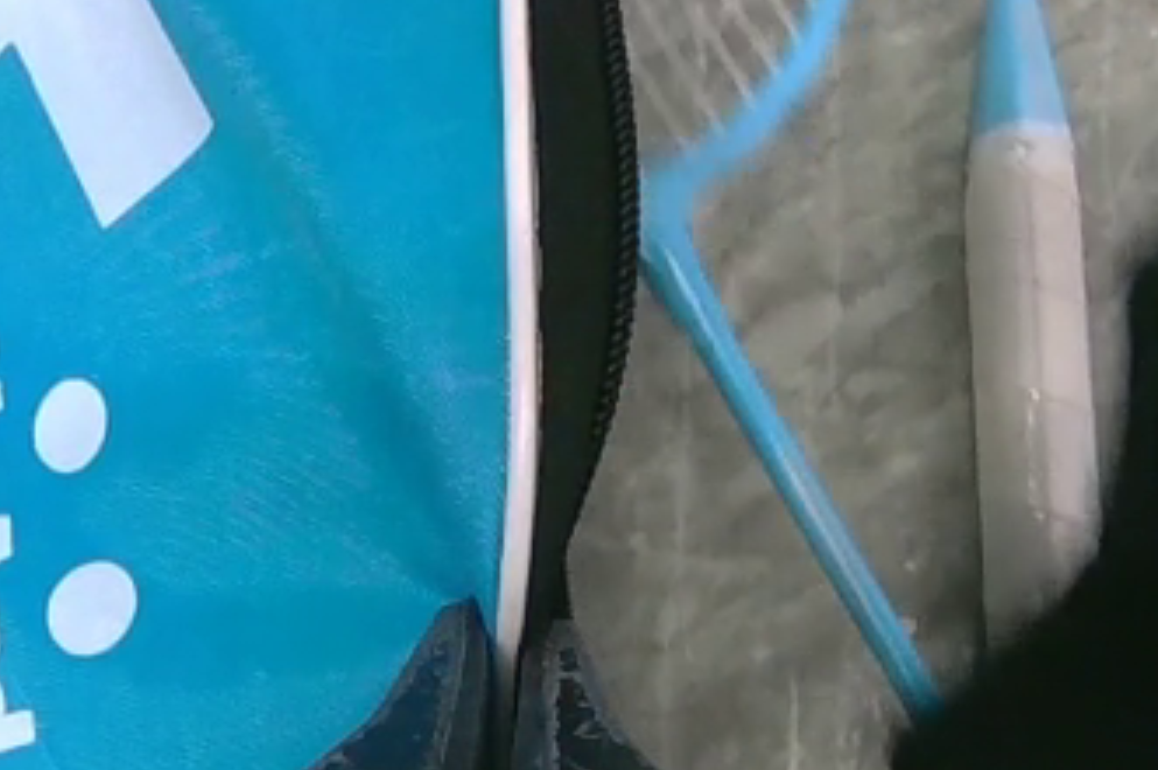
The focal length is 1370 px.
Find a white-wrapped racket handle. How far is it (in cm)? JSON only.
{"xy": [1026, 334], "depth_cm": 30.7}
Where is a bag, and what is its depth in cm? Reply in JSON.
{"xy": [96, 33], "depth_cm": 18.5}
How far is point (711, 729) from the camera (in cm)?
29.8
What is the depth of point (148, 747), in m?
0.182
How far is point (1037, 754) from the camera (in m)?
0.209
